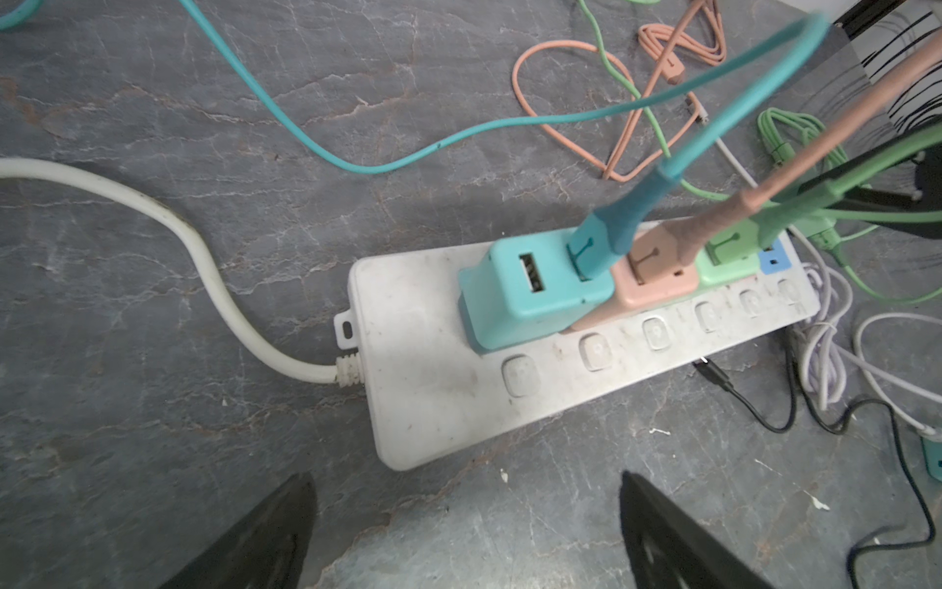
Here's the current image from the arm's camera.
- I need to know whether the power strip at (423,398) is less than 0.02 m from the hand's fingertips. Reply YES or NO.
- NO.
